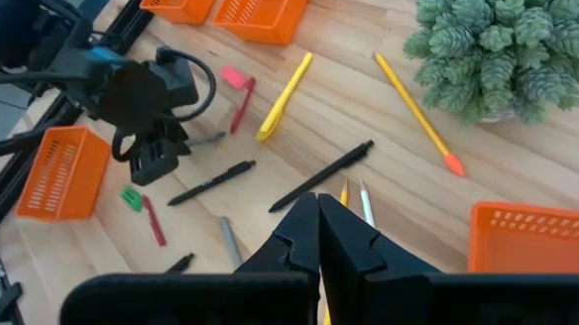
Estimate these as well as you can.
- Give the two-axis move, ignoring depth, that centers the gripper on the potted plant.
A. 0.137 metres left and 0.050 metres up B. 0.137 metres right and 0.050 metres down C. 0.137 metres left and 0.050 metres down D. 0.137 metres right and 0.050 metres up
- D. 0.137 metres right and 0.050 metres up
